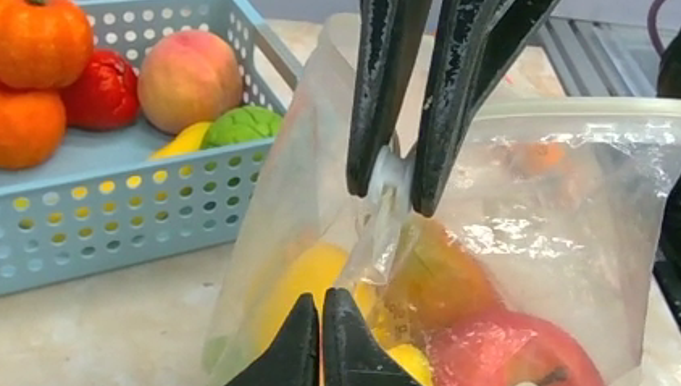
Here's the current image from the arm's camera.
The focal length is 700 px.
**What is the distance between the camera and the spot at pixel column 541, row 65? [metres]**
Around 0.714 metres.

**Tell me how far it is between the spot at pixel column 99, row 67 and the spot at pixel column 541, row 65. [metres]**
Around 0.435 metres.

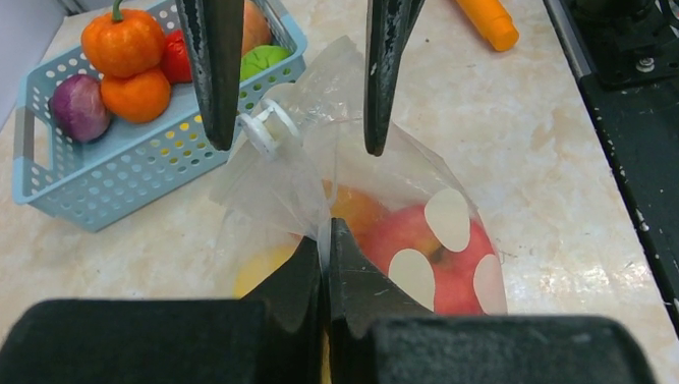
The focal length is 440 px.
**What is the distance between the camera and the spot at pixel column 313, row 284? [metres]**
Around 0.092 metres.

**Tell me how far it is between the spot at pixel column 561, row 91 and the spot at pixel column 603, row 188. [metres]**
Around 0.104 metres.

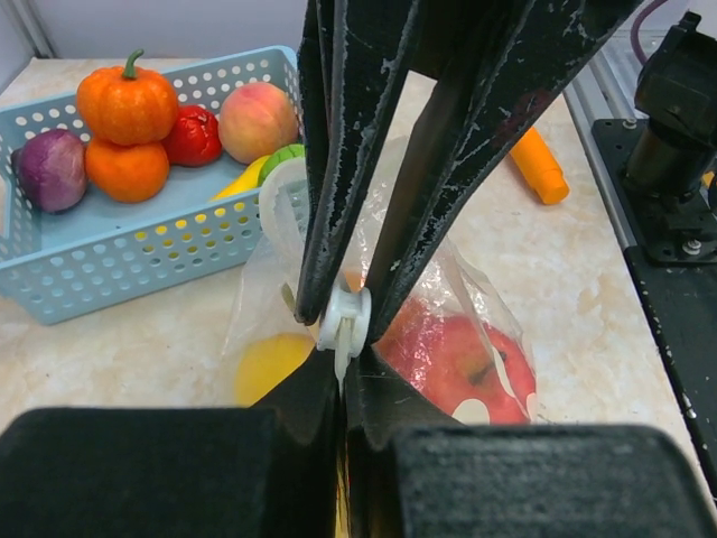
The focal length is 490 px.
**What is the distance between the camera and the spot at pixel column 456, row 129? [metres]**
Around 0.091 metres.

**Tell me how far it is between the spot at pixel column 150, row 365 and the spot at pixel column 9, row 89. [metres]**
Around 0.494 metres.

